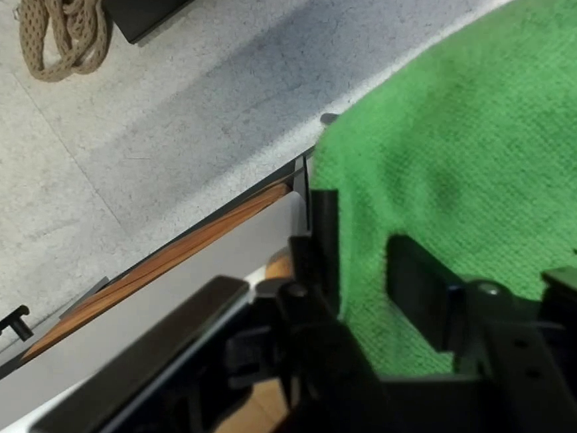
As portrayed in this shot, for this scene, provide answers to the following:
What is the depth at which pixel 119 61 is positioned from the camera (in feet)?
2.345

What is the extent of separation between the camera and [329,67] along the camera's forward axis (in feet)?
2.227

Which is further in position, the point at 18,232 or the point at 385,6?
the point at 18,232

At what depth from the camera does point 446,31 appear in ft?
2.138

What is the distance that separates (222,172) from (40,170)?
296 mm

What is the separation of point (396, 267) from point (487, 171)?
0.046 metres

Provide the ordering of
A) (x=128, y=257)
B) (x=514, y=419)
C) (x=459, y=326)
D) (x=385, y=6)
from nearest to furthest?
(x=514, y=419) → (x=459, y=326) → (x=385, y=6) → (x=128, y=257)

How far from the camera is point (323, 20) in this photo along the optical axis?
26.22 inches

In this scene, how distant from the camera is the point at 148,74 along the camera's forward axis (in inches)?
28.15

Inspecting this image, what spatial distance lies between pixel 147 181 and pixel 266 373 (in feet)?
2.202

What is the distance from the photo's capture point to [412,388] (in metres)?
0.094

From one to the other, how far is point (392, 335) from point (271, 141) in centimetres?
58.9

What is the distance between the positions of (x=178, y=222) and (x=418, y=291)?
66.1 centimetres

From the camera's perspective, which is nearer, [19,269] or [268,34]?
[268,34]

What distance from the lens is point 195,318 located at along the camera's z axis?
0.110 meters

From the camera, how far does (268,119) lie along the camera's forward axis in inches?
27.81

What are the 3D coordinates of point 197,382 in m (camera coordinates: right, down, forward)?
(-0.018, 0.033, 0.096)

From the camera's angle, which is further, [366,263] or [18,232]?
[18,232]

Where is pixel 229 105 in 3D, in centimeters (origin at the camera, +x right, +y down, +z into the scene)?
(-8.7, -16.3, 70.9)

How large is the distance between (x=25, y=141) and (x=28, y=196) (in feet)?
0.289

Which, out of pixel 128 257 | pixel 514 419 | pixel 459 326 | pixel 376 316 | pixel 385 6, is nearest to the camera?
pixel 514 419

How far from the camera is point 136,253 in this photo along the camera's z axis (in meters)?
0.779

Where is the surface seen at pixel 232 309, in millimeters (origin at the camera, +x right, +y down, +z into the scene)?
(-13, 22, 114)
